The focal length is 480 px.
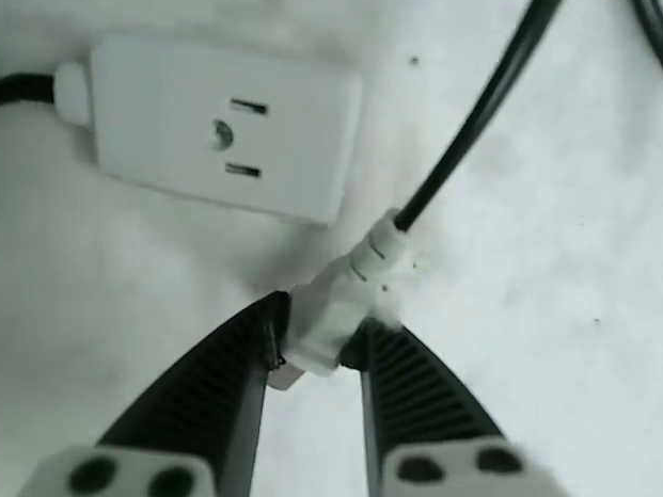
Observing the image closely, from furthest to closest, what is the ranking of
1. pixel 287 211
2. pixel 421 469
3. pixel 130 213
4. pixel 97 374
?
pixel 97 374 > pixel 130 213 > pixel 287 211 > pixel 421 469

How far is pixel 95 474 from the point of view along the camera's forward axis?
70mm

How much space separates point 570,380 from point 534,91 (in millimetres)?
83

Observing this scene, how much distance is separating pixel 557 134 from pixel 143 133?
3.34 inches

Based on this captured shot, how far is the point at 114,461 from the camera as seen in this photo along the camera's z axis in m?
0.072

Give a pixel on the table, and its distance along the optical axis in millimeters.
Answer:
[542, 345], 130 millimeters

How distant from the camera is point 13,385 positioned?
0.473 feet

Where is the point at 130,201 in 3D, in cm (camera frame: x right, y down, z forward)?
(-4.8, -1.1, 11.5)

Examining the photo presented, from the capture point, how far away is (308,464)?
0.155 metres

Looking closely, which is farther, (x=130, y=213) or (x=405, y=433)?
(x=130, y=213)

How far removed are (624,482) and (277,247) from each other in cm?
13.7

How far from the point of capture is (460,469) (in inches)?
2.85

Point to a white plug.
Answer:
[326, 313]

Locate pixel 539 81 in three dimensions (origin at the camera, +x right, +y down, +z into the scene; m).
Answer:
(0.043, -0.034, 0.099)

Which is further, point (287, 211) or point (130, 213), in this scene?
point (130, 213)

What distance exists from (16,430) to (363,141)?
0.142 m

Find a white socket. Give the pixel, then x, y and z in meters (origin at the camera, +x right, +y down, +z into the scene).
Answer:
[221, 132], at (-0.021, -0.022, 0.092)

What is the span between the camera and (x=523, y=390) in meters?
0.138

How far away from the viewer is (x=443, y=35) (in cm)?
9.6

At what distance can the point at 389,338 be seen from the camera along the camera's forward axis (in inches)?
4.41
